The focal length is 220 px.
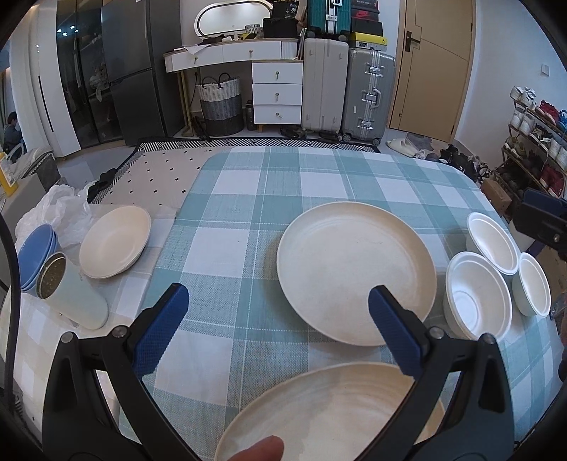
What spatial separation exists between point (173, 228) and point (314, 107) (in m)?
1.610

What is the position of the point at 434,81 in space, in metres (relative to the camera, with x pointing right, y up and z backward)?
(1.832, 1.674, -1.636)

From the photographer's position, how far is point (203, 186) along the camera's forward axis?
0.416 meters

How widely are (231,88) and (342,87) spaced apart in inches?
36.57

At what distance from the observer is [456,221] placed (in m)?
0.357

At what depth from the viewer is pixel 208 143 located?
174.6 centimetres

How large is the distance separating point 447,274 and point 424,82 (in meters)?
2.668

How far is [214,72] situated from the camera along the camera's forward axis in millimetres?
1643

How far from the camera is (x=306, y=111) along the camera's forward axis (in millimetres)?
1585

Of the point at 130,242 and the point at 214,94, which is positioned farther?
the point at 214,94

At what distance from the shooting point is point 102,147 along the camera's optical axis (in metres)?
1.960

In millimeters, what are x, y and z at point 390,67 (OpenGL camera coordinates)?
(890, 1241, -1222)

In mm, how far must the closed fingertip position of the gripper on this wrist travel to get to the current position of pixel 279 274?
123

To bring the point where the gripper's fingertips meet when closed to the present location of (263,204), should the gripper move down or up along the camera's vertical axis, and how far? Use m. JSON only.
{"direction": "up", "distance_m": 0.068}

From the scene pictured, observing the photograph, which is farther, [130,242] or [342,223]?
[130,242]

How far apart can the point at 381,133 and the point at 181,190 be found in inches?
66.03

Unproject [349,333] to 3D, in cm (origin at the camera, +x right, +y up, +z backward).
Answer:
(8.1, -12.6, -21.5)

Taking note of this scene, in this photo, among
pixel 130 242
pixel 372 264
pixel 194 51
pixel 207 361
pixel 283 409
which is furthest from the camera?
pixel 194 51

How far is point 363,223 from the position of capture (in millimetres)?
331

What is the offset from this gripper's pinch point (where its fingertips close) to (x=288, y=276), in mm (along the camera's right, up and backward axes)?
(12, -31, -135)

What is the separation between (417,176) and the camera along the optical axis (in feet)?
1.535

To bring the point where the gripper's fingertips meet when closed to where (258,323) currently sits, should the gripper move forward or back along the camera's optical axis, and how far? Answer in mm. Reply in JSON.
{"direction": "forward", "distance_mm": 103}

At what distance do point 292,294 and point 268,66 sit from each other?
1.666m

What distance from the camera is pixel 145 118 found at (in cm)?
160.2

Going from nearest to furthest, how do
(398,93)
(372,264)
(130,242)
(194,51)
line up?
(372,264), (130,242), (194,51), (398,93)

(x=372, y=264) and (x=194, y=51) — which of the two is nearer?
(x=372, y=264)

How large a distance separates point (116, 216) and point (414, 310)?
25.85 inches
